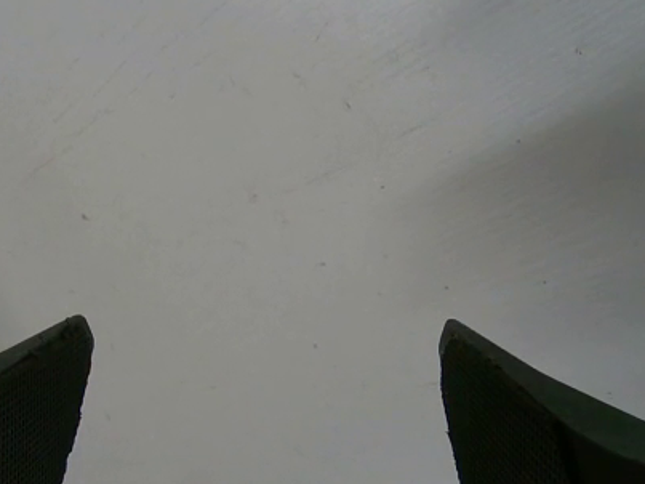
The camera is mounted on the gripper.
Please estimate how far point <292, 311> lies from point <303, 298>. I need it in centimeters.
1.3 cm

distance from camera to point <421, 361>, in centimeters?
35.3 cm

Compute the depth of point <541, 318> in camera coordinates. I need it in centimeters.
31.2 cm

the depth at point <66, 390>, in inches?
5.1 in

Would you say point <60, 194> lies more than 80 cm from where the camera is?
no

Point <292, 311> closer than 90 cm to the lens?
yes

